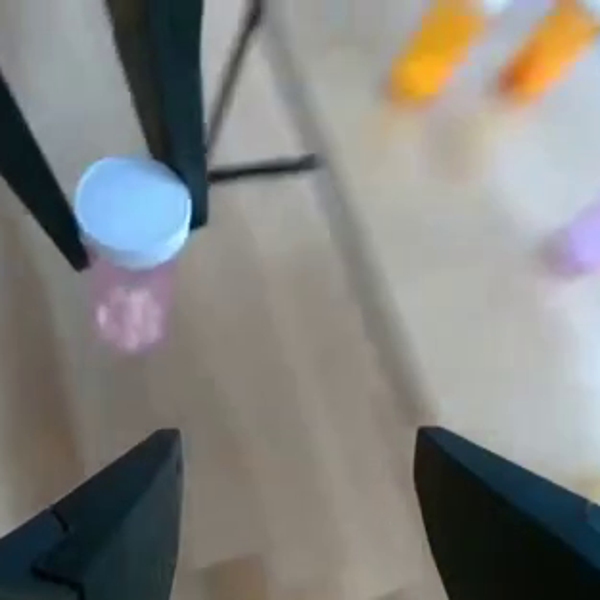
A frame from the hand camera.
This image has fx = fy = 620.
[request] Sweeping across the picture rightward, which of the white cap at x=133, y=198 or the orange bottle at x=554, y=54 gets touched last?
[reply] The orange bottle.
[request] If a banner gradually covered the image from the top down, which of the yellow bottle at x=449, y=31 or the white cap at x=133, y=198 would be hidden first?
[reply] The yellow bottle.
[request] Using only one horizontal arrow key, which one, left or right, walks a crosshair from the orange bottle at x=554, y=54 onto the yellow bottle at x=449, y=31?
[reply] Left.
[request] With pixel x growing to the right, is the x of the yellow bottle at x=449, y=31 minus the x of the white cap at x=133, y=198 positive or negative?
[reply] Positive.
